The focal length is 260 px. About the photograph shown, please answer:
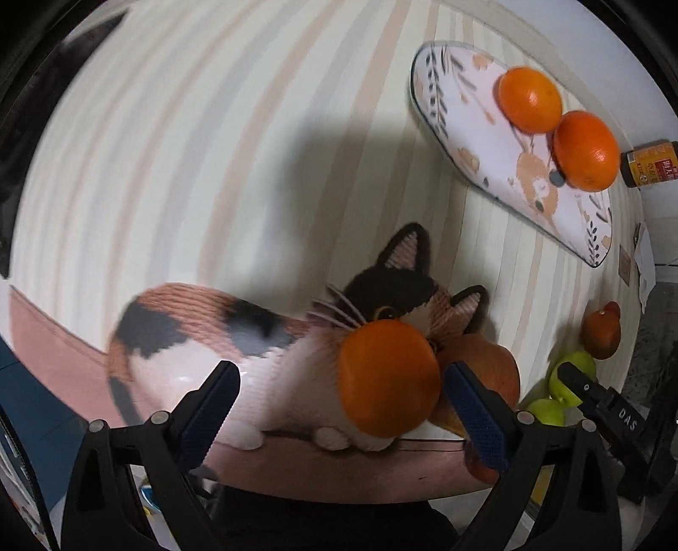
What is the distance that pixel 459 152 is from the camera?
5.95 inches

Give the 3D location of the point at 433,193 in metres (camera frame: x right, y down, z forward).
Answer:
(0.063, -0.065, 0.161)

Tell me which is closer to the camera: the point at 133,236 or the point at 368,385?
the point at 368,385

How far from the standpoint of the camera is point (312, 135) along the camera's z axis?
147mm

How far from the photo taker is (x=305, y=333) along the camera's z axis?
155 millimetres

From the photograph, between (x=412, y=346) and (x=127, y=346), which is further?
(x=127, y=346)

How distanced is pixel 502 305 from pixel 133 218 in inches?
11.04

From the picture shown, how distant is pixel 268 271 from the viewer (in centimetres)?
15.0

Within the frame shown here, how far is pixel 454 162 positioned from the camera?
132 millimetres

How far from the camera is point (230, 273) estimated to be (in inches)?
5.78

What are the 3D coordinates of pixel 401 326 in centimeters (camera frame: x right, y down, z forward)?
(3.0, 1.9, 12.6)

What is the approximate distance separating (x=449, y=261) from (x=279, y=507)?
9.52 inches

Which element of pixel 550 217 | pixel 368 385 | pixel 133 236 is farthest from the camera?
pixel 550 217

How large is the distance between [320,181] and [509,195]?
13.9 cm

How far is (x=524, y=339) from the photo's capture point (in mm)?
182

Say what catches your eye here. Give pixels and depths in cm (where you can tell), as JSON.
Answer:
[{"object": "cat-shaped mat", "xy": [212, 339], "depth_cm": 14.7}, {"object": "brownish fruit", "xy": [483, 372]}, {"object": "floral plate", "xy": [500, 140], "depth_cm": 16.0}, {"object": "brown bottle", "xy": [650, 163]}, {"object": "orange", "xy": [388, 377], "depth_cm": 11.0}]

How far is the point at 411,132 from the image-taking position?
156mm

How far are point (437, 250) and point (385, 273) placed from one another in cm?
4.0
